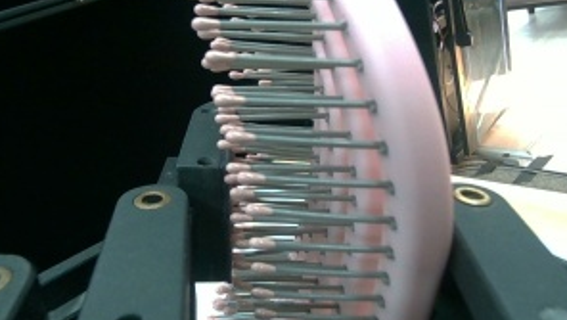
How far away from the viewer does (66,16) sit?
40.56 inches

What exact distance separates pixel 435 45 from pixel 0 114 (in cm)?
135.5

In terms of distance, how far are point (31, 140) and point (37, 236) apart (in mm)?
274

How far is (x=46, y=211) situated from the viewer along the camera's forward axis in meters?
1.135

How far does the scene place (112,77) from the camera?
44.89 inches

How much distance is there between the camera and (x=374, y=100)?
0.066 metres

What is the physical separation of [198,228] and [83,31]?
3.815 feet

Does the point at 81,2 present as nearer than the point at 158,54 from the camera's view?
Yes

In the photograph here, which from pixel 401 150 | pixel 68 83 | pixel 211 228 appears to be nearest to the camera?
pixel 401 150

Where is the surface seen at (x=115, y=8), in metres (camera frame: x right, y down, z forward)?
(-0.458, -0.414, 1.093)

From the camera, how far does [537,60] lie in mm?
2555

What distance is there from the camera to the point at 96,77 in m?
1.118

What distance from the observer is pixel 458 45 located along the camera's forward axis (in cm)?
143.1

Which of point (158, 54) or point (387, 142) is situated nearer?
point (387, 142)

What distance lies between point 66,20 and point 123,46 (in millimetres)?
160

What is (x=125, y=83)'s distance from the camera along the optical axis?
1.165 m

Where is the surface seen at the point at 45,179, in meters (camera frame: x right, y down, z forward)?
(-0.660, 0.053, 1.114)

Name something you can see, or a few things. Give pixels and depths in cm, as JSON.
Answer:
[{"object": "pink hairbrush", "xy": [389, 163], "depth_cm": 6.5}]
